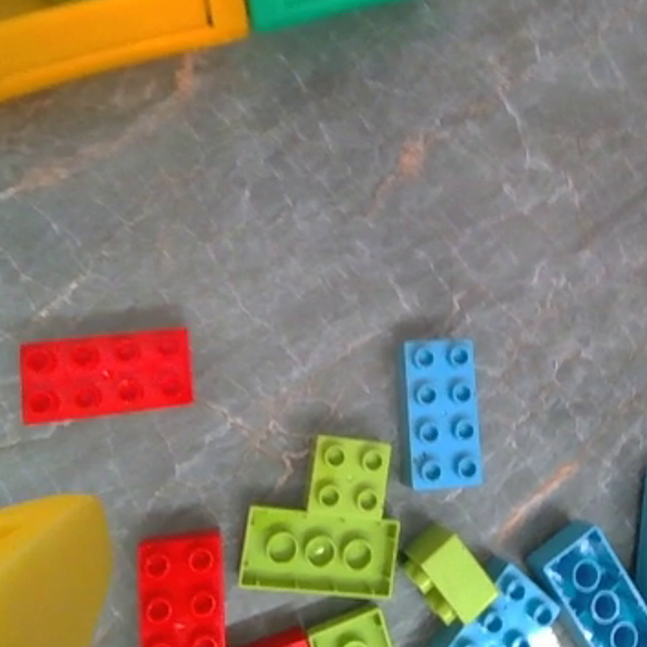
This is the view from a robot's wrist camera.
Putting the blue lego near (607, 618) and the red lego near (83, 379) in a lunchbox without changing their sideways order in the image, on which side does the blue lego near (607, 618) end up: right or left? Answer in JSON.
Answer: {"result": "right"}
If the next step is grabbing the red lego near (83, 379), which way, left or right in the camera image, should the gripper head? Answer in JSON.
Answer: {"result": "left"}
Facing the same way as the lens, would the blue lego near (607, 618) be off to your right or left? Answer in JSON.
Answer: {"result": "right"}
